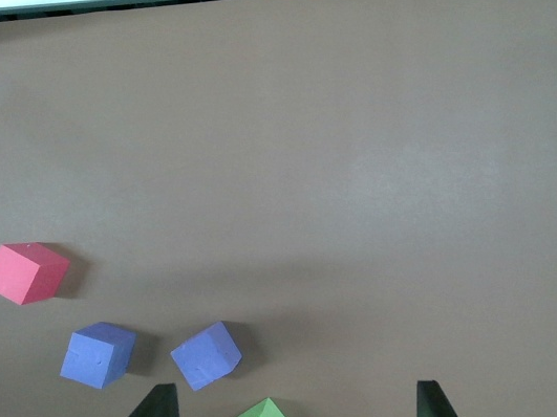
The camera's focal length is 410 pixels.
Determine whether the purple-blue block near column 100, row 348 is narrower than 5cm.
no
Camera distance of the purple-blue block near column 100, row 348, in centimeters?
52.1cm
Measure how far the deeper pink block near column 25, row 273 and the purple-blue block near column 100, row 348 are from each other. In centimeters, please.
13.7cm
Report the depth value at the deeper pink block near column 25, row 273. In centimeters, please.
52.1cm
